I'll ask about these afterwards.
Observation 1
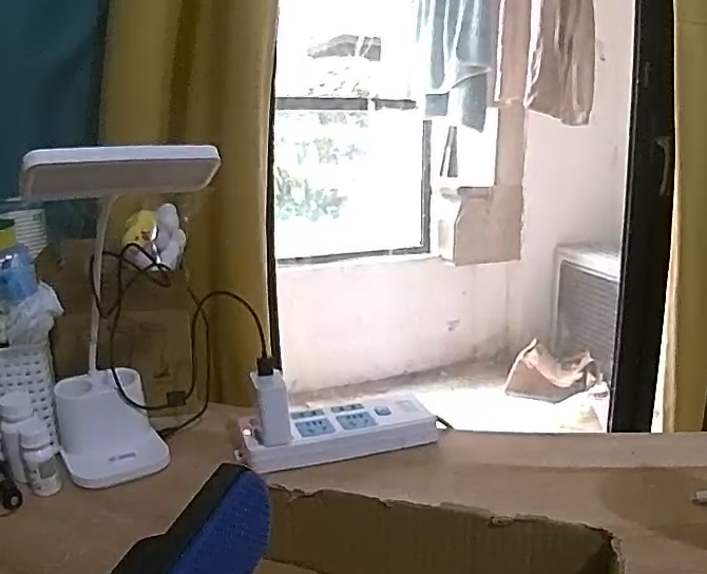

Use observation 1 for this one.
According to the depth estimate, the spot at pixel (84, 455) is 0.57 metres from the camera.
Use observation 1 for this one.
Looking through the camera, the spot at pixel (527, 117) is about 1.96 metres away.
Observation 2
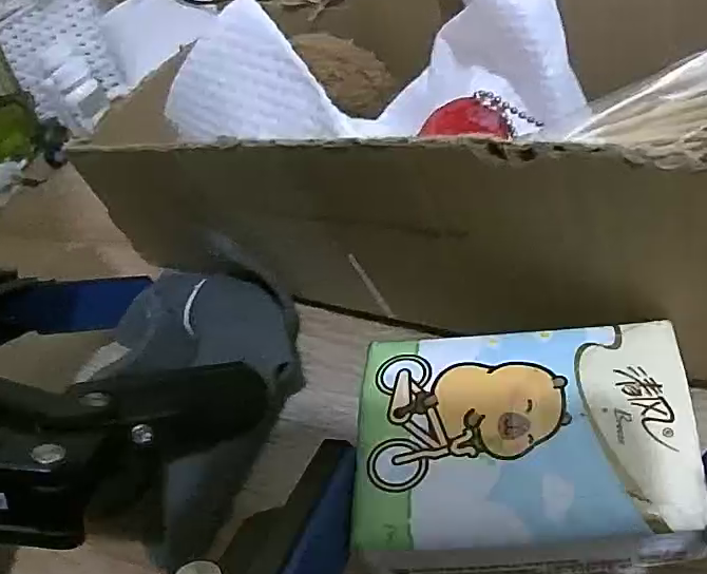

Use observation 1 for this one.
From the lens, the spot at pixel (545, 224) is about 2.16 metres away.
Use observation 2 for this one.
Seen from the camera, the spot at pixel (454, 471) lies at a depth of 0.11 metres.
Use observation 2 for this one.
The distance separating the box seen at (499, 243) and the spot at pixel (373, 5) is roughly 0.17 metres.
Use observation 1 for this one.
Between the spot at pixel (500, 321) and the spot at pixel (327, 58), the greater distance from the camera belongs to the spot at pixel (500, 321).
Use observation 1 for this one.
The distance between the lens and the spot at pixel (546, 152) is 2.01 metres.
